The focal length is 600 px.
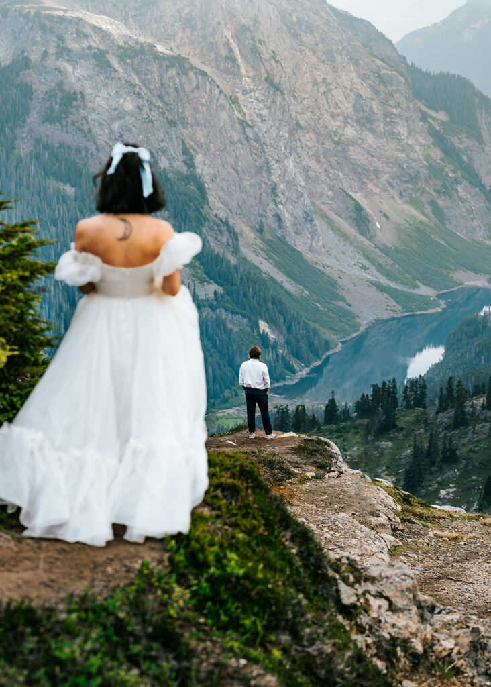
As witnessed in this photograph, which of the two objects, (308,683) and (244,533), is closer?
(308,683)

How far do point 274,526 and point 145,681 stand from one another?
11.6 ft

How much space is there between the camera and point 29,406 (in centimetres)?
732

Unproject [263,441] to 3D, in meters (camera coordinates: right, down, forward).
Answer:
(0.65, 3.57, 21.69)

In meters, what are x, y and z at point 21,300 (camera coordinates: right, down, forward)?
(-3.31, -0.63, 8.82)

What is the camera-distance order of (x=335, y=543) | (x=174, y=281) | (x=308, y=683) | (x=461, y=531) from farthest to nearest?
(x=461, y=531)
(x=335, y=543)
(x=174, y=281)
(x=308, y=683)

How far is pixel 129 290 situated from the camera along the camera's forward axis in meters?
7.59

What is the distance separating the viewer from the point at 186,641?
5.98 metres

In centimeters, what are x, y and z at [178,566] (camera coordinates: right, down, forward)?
(-76, 252, 673)

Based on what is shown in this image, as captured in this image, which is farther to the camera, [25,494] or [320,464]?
[320,464]

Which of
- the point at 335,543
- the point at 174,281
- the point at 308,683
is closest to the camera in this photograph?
the point at 308,683

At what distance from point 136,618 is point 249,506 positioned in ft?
9.42

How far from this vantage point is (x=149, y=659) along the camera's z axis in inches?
226

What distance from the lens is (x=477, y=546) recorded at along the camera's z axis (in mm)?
16953

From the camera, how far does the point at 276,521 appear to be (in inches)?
347

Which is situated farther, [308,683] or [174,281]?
[174,281]

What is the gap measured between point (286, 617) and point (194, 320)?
3902 millimetres

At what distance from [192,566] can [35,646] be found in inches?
79.7

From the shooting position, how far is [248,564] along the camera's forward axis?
7242 mm

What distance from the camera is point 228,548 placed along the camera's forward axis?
291 inches

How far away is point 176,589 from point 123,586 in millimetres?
585

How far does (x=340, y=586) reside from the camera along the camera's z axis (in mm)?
8680

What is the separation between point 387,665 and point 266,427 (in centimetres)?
1311
